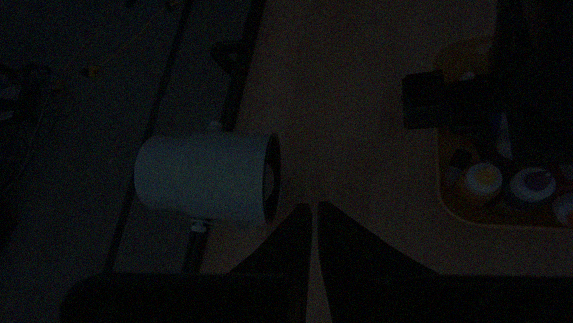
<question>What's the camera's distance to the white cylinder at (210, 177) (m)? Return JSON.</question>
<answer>{"answer_m": 0.3}</answer>
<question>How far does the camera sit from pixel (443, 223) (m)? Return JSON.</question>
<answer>{"answer_m": 0.3}</answer>
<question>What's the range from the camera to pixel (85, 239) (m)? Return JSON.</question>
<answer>{"answer_m": 1.7}</answer>
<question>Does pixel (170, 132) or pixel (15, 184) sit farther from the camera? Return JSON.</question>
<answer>{"answer": "pixel (15, 184)"}</answer>
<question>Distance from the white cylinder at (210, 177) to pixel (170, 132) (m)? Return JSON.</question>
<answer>{"answer_m": 1.6}</answer>
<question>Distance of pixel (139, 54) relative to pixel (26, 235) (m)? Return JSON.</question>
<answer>{"answer_m": 1.4}</answer>
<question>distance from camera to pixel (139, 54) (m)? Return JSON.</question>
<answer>{"answer_m": 2.1}</answer>
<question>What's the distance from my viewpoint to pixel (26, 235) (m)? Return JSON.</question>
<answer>{"answer_m": 1.9}</answer>
